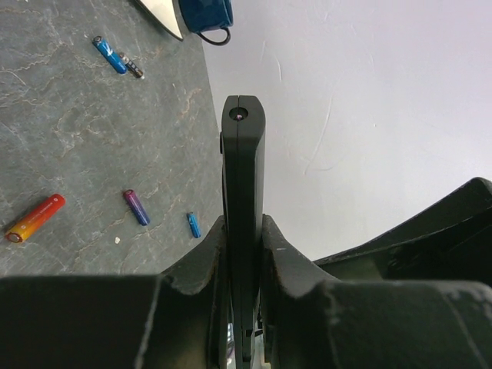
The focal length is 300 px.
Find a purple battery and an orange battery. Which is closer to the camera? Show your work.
Purple battery: at (134, 203), depth ≈ 30.6 cm
Orange battery: at (36, 218), depth ≈ 19.0 cm
Comparison: 19.0 < 30.6
Answer: orange battery
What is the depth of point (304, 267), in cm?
8.4
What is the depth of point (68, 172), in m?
0.23
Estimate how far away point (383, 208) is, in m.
0.76
